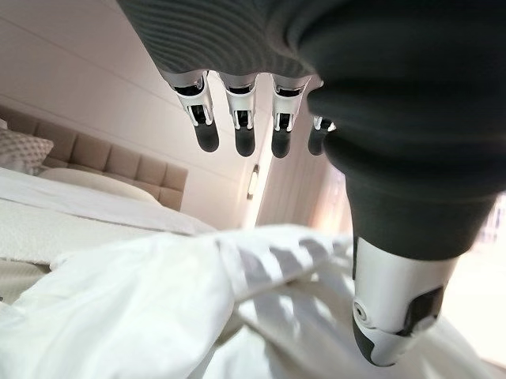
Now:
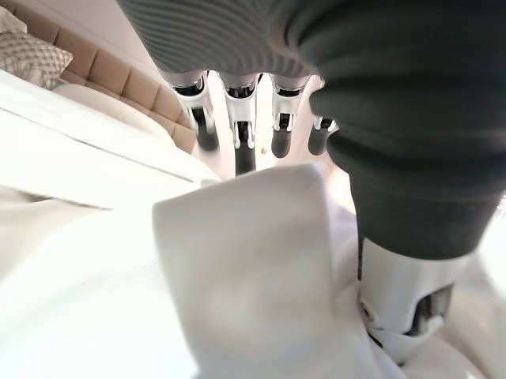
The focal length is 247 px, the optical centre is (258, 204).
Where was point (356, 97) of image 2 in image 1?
on the gripper
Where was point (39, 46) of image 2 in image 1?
[20, 138]
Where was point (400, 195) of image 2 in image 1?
on the gripper
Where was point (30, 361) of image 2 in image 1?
out of view
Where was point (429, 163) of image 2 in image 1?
on the gripper
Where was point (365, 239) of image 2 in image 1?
on the gripper
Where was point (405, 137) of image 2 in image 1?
on the gripper
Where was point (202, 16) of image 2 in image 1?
moved
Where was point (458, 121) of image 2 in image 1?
on the gripper
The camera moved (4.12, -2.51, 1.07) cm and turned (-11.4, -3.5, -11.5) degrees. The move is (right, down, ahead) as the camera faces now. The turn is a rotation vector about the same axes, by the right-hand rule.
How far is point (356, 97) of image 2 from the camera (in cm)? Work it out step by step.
Match in image 1: it moves with the camera, so can't triangulate
Estimated depth: about 5.4 cm
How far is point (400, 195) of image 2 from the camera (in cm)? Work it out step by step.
Match in image 1: it moves with the camera, so can't triangulate
Estimated depth: about 5.6 cm
